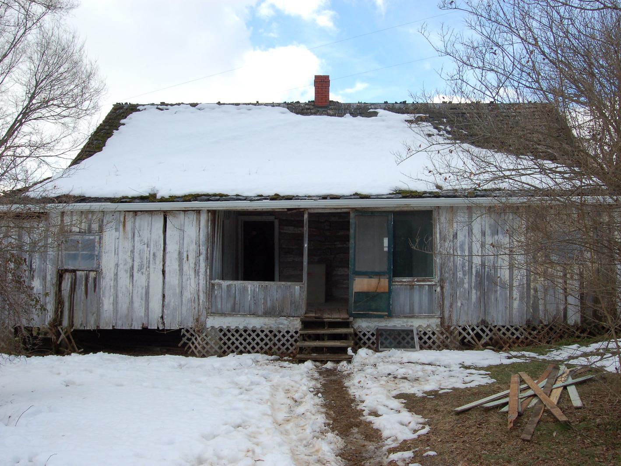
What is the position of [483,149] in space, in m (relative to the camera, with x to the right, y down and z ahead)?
(2.33, -1.12, 6.52)

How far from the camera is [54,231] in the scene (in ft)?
26.2

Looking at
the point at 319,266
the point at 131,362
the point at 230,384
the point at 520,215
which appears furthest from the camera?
the point at 319,266

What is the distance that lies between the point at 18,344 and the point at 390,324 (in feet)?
21.8

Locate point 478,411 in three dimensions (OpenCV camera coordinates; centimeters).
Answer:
(205, 217, 589)

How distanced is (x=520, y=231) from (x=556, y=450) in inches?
87.9

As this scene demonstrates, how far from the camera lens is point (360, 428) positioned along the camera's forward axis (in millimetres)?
5975

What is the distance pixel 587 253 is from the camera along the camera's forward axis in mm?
5080

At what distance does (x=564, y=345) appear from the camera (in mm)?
9338

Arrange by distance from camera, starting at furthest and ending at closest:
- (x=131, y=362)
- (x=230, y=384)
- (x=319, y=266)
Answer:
(x=319, y=266) > (x=131, y=362) > (x=230, y=384)

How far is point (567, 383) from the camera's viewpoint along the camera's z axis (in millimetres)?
6015

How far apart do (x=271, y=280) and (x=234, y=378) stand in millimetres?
6629

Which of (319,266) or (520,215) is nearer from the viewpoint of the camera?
(520,215)

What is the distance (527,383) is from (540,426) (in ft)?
3.11

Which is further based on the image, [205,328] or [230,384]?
[205,328]

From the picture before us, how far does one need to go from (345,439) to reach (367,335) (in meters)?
4.75

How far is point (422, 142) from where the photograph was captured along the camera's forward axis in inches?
484

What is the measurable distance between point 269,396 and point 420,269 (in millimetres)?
4607

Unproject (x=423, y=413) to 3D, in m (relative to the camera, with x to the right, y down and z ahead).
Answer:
(1.44, 2.31, 6.21)

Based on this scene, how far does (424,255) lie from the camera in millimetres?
10266

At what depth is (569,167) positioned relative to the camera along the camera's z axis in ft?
14.9

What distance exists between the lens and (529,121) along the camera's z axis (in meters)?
4.87

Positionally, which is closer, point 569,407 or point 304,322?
point 569,407
